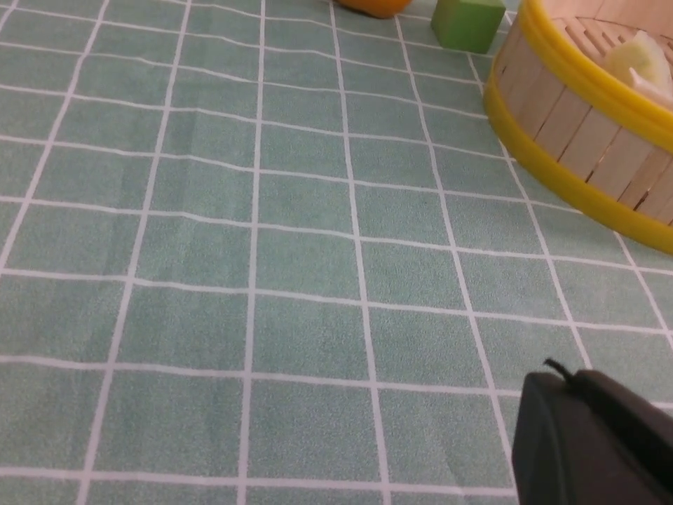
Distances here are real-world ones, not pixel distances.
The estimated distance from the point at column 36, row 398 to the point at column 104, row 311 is 40 millimeters.
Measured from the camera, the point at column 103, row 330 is 226 millimeters away.
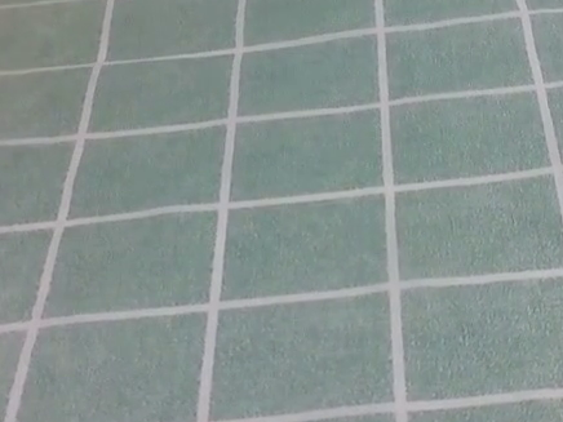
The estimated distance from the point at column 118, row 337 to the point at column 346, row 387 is 67 millimeters.
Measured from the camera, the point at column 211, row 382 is 298 millimeters away.
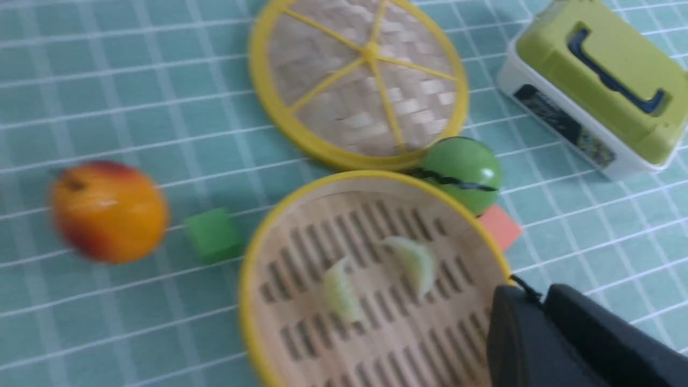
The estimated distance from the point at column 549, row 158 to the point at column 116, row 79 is 413 millimeters.
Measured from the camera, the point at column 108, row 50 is 410 millimeters away.
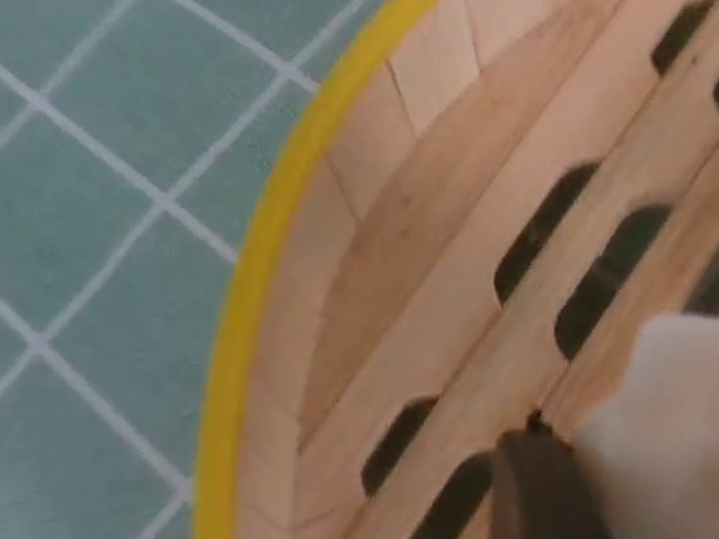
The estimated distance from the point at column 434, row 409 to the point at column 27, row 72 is 188 millimeters.
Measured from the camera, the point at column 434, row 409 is 202 millimeters away.
